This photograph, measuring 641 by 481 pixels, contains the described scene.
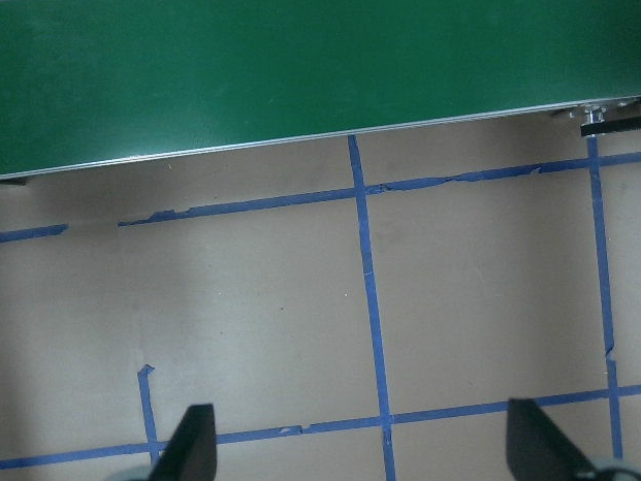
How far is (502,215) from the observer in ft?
1.609

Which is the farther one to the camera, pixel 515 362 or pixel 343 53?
pixel 515 362

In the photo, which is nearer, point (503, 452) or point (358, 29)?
point (358, 29)

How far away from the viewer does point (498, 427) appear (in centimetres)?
50.5

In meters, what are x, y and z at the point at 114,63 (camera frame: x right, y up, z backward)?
(-0.180, 0.154, -0.416)

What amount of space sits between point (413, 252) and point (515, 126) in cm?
16.5

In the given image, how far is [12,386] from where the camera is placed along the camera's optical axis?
20.02 inches

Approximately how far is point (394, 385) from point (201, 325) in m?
0.212

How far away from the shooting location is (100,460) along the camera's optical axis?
513 millimetres

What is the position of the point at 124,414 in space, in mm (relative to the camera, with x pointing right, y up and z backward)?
(-208, -185, -509)

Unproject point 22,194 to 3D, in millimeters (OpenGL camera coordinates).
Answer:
(-309, 48, -495)

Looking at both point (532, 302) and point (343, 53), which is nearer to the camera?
point (343, 53)

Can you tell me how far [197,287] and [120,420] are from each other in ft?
0.545

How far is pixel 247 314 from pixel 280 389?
0.087 meters

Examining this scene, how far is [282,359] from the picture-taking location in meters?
0.503

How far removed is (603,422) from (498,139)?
32.0 cm

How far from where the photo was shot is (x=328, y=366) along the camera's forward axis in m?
0.503

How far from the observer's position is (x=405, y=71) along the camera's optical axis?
0.411 meters

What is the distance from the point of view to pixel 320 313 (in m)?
0.499

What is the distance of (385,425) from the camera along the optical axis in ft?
1.660

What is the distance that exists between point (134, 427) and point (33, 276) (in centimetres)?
19.2
